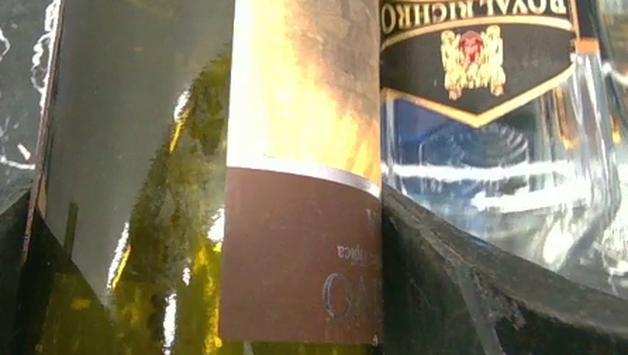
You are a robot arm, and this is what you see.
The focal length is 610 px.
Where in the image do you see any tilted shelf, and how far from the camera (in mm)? not in view
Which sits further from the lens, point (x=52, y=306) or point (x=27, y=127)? point (x=27, y=127)
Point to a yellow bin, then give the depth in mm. not in the image
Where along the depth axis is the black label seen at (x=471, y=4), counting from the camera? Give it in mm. about 181 mm
